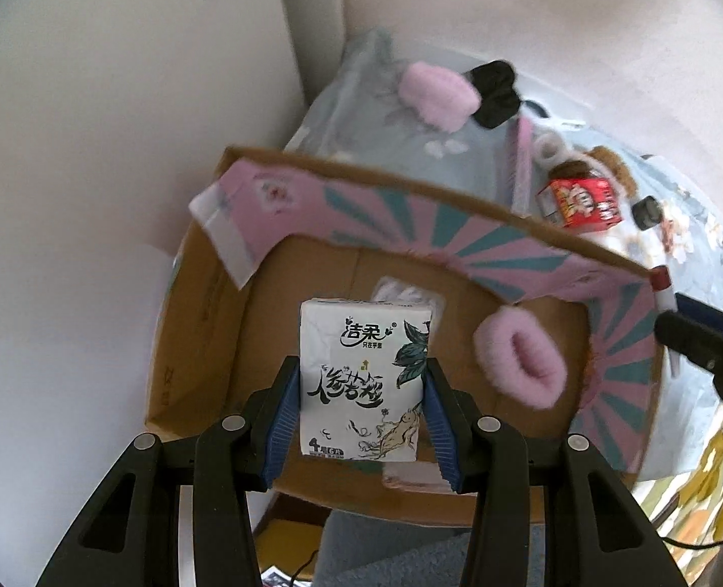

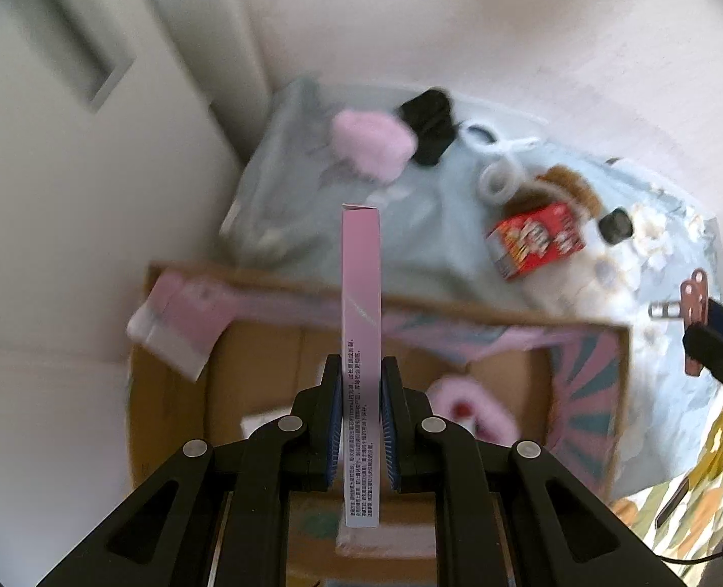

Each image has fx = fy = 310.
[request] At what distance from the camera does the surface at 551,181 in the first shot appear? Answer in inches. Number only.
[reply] 9.7
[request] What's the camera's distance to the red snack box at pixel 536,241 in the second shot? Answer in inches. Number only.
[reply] 9.3
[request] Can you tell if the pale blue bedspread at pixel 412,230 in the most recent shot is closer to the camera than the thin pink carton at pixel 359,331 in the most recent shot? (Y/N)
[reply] N
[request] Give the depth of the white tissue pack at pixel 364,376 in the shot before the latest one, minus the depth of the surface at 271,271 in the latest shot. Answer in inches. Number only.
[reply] -5.5
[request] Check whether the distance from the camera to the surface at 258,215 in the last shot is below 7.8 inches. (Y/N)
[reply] N
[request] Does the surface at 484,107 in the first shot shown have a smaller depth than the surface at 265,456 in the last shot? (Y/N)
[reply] N
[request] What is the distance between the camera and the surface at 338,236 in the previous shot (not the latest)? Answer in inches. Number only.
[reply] 9.1
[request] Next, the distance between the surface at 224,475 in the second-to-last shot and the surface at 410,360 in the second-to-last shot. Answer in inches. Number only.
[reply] 2.8
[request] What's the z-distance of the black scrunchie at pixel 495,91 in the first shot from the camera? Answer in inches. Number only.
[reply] 9.6
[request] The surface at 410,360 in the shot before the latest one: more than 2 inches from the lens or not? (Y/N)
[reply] Y
